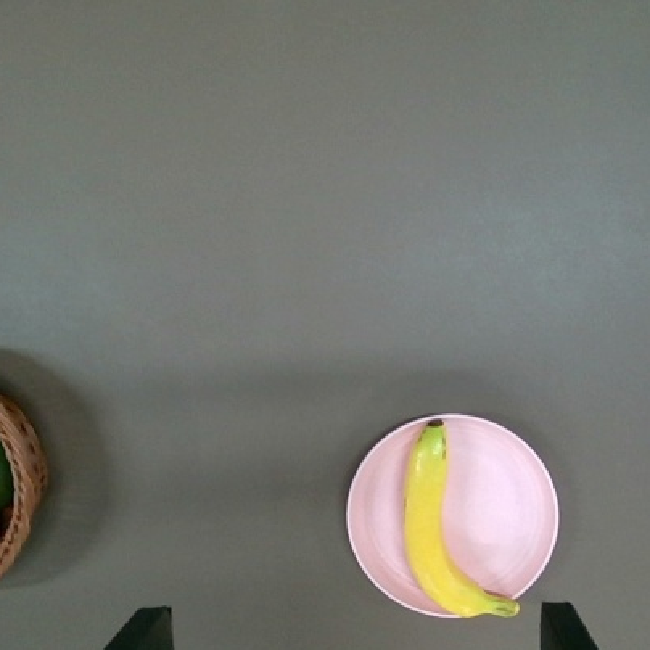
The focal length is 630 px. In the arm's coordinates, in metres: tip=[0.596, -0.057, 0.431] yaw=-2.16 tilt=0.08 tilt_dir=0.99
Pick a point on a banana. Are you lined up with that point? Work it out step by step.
Banana: pixel (436, 523)
Spot straight below the gripper: (419, 398)
Offset right in the image ≈ 0.016 m
Offset up in the image ≈ -0.112 m
Image right, in the arm's axes = (cos(yaw), sin(yaw)) = (cos(-2.16), sin(-2.16)) = (-0.556, -0.831)
Image up, in the arm's axes = (-sin(yaw), cos(yaw)) = (0.831, -0.556)
Move = offset right × image right + offset up × image up = 0.016 × (-0.556, -0.831) + (-0.112) × (0.831, -0.556) = (-0.102, 0.049) m
Target = tip + move = (0.596, -0.057) + (-0.102, 0.049) = (0.494, -0.008) m
Distance to move = √((-0.102)² + 0.049²) = 0.113 m
Lined up (within 0.02 m)? 0.113 ≥ 0.02, so no
